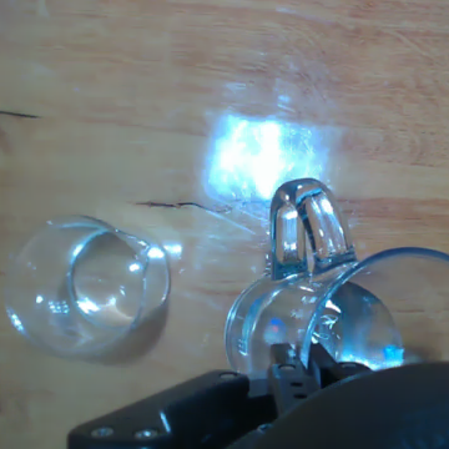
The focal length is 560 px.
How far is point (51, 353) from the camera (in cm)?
45.8
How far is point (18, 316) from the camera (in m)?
0.46
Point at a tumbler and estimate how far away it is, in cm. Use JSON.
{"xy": [86, 289], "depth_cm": 45.4}
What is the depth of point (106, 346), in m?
0.45
